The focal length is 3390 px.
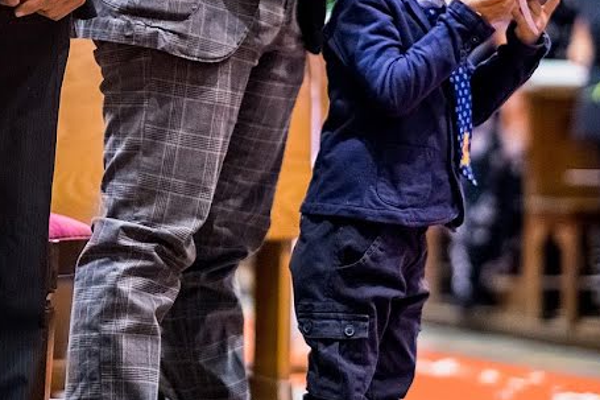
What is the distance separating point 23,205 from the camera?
4.25 m

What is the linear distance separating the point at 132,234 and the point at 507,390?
5.40 m

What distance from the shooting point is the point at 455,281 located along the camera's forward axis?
14761mm

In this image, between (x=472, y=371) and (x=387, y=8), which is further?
(x=472, y=371)

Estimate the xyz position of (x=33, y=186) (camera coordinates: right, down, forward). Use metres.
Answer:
(-0.34, -0.02, 4.27)

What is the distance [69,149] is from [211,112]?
6.66ft

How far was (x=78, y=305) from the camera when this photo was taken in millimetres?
5015

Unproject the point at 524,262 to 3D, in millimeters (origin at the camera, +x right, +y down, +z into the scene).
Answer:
(922, 255, 13977)

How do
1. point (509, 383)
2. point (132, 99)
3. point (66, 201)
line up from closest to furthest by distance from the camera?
1. point (132, 99)
2. point (66, 201)
3. point (509, 383)

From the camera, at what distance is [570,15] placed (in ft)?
42.9

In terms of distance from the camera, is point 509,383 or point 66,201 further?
point 509,383

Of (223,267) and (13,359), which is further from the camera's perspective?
(223,267)

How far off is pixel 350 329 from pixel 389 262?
0.45 ft

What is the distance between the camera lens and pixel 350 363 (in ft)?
16.3

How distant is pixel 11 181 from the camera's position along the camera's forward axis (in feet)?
13.9

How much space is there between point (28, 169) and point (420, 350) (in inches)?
326

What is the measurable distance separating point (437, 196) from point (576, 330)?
27.1 ft

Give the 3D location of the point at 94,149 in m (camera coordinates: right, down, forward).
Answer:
(-0.43, -0.10, 7.08)

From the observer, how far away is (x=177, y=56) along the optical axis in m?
4.97

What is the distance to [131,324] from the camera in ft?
16.2

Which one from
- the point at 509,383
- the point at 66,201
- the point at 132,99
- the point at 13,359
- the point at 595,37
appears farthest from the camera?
the point at 595,37

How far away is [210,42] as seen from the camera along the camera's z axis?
5.01 meters

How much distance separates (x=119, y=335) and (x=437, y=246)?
10.6 m
